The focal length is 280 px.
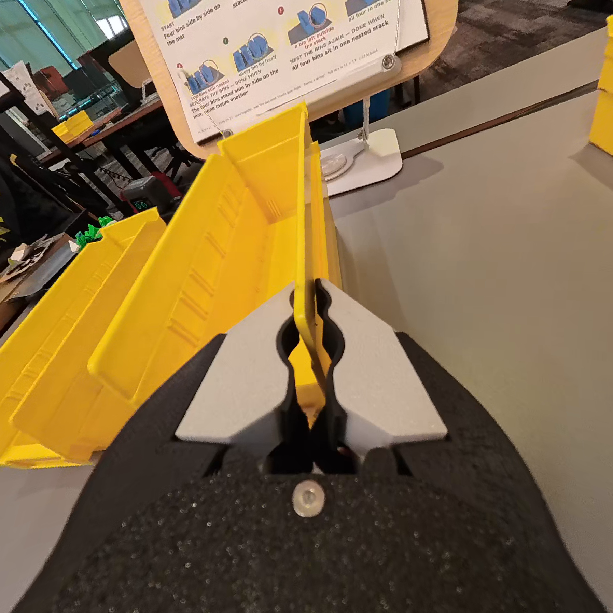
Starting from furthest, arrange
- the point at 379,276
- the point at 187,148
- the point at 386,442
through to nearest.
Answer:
the point at 187,148, the point at 379,276, the point at 386,442

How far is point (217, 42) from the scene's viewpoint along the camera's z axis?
319 mm

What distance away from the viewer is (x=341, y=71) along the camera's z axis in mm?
301

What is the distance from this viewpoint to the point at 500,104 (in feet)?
1.31

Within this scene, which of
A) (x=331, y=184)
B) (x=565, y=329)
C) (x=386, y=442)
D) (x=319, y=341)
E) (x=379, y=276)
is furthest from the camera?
(x=331, y=184)

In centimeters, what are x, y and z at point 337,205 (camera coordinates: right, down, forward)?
(4.7, -14.8, 40.2)

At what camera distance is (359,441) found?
0.07m

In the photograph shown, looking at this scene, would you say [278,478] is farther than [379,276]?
No

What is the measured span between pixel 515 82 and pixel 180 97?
493mm

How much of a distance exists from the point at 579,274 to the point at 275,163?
0.30m

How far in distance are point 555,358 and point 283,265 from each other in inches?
9.24

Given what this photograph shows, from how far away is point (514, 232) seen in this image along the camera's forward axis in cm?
25.7

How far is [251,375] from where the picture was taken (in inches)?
3.11

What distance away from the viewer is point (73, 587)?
0.134ft

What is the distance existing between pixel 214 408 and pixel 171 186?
2.81 meters

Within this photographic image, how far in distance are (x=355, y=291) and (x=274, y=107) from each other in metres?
0.24

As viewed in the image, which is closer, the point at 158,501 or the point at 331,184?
the point at 158,501

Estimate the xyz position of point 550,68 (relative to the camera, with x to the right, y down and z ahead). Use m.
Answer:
(0.366, -0.355, 0.405)

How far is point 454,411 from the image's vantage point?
0.223 feet

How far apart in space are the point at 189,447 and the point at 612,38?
42.0cm

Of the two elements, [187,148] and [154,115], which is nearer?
[187,148]

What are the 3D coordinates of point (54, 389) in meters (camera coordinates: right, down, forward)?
(-0.206, 0.068, 0.231)

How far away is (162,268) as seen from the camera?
0.18m
